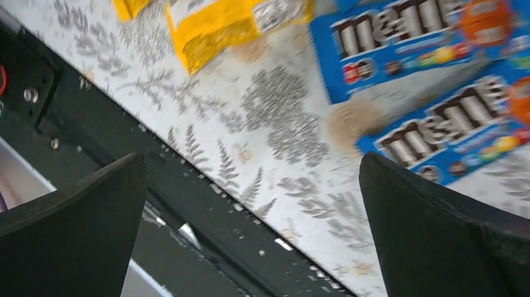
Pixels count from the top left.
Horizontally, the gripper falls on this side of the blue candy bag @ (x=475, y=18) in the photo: left
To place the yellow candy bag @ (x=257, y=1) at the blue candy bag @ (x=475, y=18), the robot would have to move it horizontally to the right in the image.
